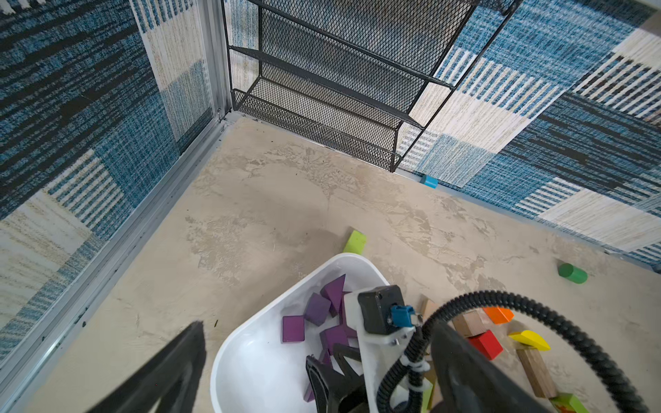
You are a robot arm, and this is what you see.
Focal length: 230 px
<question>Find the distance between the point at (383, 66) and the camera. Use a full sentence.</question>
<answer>Seen from the camera, the point at (383, 66) lies at a depth of 43.6 cm.</answer>
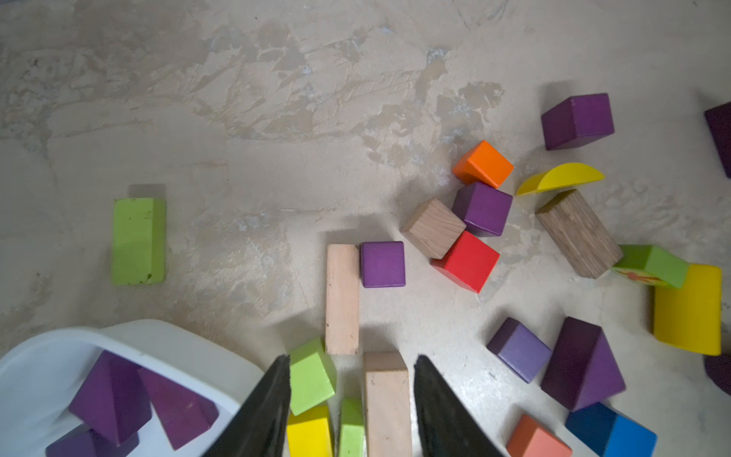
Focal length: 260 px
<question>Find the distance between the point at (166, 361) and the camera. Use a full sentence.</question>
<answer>Seen from the camera, the point at (166, 361) lies at a depth of 13.7 cm.</answer>
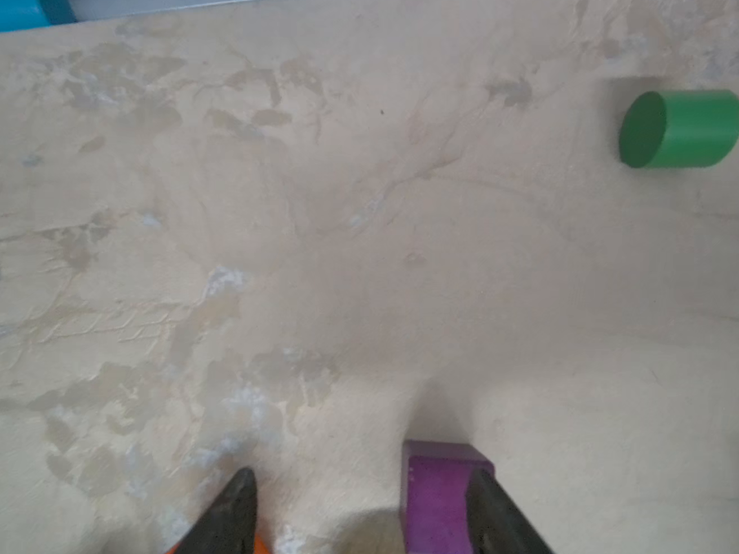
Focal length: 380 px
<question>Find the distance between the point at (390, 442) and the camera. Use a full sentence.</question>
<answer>Seen from the camera, the point at (390, 442) lies at a depth of 15.8 cm.</answer>
